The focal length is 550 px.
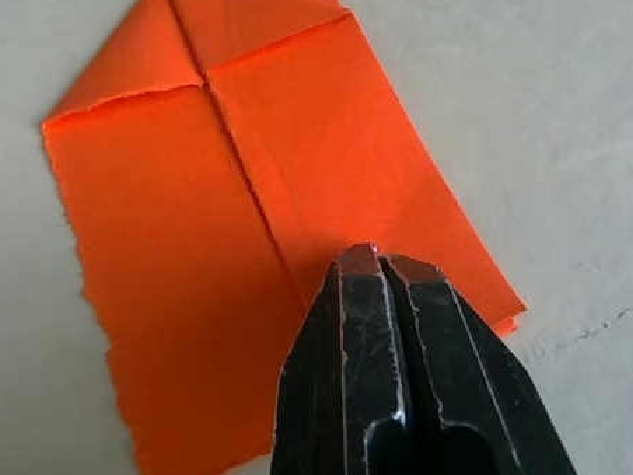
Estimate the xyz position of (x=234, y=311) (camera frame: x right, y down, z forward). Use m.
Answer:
(-0.015, 0.013, 0.102)

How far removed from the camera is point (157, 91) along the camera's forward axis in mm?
119

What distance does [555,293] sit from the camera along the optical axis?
0.351 feet

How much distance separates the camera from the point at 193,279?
0.104m

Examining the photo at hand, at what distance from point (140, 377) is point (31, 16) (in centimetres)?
9.4

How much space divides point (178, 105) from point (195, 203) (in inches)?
0.94

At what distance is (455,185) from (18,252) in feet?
0.297

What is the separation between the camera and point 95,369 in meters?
0.104

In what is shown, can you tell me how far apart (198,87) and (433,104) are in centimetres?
5.2

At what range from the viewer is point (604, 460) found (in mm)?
97

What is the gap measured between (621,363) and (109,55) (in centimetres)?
12.8

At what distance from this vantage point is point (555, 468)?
2.22 inches

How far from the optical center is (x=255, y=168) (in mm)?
113

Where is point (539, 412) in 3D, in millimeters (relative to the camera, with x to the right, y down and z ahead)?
(25, 20, 62)

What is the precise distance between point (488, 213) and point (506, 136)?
0.063ft

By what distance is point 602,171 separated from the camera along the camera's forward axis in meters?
0.117

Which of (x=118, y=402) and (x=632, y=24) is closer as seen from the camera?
(x=118, y=402)

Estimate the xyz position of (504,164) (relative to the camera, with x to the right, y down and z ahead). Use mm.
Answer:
(41, -16, 116)

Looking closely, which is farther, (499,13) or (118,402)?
(499,13)

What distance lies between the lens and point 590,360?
0.103 meters
